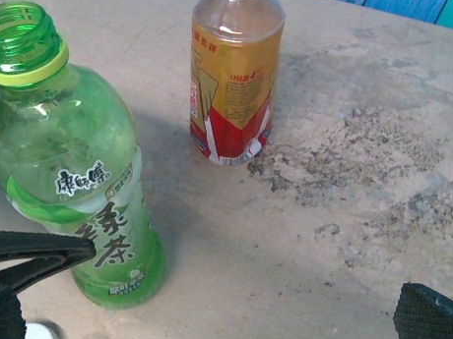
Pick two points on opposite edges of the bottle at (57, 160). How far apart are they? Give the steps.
Real size ≈ 6.4 cm
Endpoints: (8, 198), (126, 108)
Size in pixels = √((126 − 8)² + (198 − 108)²) = 148 px
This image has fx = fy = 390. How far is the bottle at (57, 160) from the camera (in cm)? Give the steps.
Depth = focal length × real size / size in pixels = 390 × 6.4 / 148 = 16.9 cm
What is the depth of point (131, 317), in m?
0.283
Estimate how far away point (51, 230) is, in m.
0.184
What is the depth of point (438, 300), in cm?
8.0
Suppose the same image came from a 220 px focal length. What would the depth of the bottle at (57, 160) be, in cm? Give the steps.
Depth = focal length × real size / size in pixels = 220 × 6.4 / 148 = 9.5 cm
